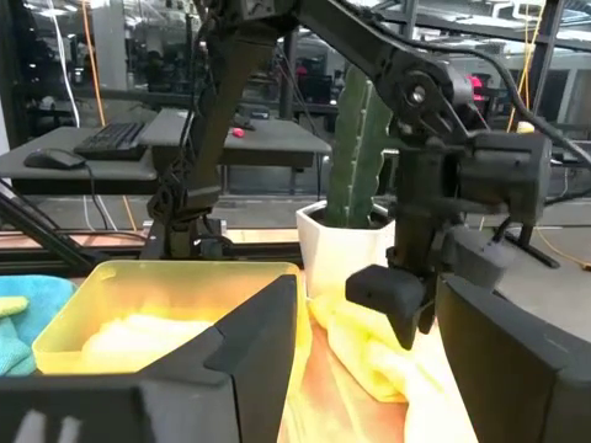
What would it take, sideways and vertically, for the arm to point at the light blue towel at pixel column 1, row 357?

Left: 13.1 inches, down: 7.9 inches

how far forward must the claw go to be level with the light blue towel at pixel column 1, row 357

Roughly 8.6 inches

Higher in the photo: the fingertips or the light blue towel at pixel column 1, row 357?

The fingertips

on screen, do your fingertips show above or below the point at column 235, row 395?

Above

